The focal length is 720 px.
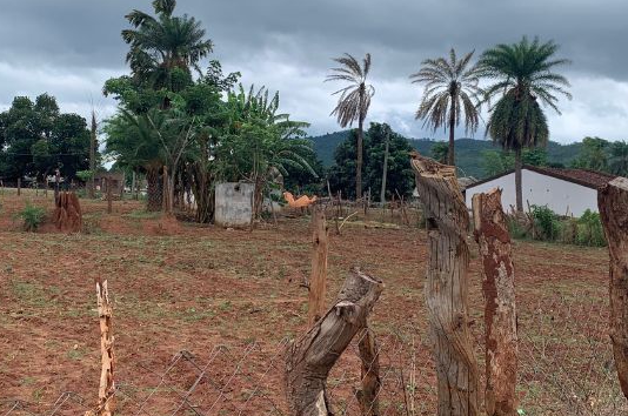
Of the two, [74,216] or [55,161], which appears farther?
[55,161]

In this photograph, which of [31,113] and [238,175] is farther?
[31,113]

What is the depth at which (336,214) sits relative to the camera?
93.4ft

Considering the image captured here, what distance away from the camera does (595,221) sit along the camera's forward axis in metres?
25.6

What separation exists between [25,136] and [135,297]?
51.9 metres

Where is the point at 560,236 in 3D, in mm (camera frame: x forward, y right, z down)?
(26117, 9012, 1039)

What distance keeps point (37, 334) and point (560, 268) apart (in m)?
12.6

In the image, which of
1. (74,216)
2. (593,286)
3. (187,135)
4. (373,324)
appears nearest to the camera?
(373,324)

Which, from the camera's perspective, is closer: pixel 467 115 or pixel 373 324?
pixel 373 324

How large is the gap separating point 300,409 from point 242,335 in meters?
6.00

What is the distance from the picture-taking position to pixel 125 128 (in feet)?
85.7

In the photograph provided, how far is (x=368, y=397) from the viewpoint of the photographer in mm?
2953

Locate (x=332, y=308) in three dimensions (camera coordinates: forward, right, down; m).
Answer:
(2.09, 0.05, 0.28)

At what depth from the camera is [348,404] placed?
564 centimetres

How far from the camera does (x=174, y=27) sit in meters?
40.1

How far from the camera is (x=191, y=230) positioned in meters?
23.0

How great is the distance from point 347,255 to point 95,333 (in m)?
10.4

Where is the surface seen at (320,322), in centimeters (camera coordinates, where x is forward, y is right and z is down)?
(209, 2, 32)

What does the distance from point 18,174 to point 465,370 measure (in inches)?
2325

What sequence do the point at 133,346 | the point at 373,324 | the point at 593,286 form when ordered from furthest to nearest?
the point at 593,286, the point at 373,324, the point at 133,346

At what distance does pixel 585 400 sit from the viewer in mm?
4159

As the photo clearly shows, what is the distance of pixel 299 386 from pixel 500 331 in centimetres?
101

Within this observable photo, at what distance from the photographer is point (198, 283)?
1192 centimetres
